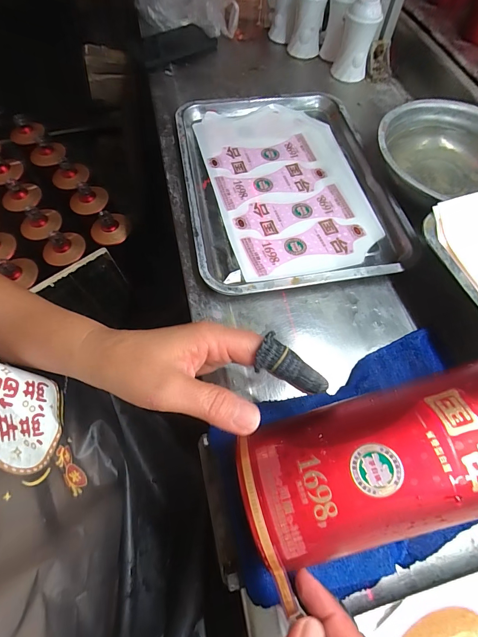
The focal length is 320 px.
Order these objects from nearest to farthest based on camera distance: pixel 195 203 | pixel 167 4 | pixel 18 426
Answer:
pixel 18 426, pixel 195 203, pixel 167 4

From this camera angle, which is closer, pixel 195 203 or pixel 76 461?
pixel 76 461

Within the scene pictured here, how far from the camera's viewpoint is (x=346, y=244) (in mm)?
390

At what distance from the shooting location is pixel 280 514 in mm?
173

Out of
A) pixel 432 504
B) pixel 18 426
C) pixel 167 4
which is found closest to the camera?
pixel 432 504

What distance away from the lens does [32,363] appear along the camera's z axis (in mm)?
248

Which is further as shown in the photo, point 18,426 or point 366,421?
point 18,426

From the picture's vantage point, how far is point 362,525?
0.576 ft

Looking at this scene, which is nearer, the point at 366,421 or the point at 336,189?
the point at 366,421

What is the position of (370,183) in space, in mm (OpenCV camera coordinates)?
(175, -181, 430)

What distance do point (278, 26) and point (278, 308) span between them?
2.001 ft

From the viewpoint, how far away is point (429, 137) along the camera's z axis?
459 millimetres

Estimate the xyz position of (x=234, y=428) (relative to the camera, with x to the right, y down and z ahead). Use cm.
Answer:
(-0.2, 6.4, 18.9)

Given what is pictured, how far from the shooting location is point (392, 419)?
18.6 cm

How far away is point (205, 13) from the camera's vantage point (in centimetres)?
60.0

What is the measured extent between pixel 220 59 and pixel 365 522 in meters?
0.731

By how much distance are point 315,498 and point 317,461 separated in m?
0.018

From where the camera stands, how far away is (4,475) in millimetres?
193

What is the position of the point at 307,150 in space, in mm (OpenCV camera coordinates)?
(99, -245, 468)

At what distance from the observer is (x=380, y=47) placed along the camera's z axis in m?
0.559

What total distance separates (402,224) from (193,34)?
576 millimetres

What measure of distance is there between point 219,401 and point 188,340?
45 mm

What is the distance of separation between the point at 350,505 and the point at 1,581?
176 mm
